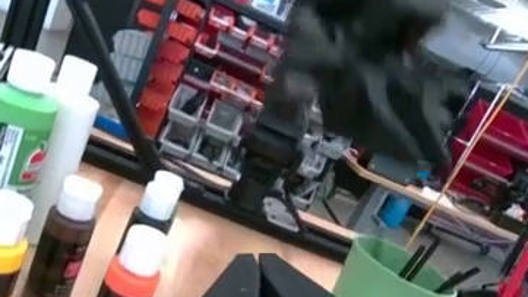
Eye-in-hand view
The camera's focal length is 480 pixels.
Sighting down the gripper, is the orange bottle within 0.05 meters of that line? Return a boolean.
Answer:
false
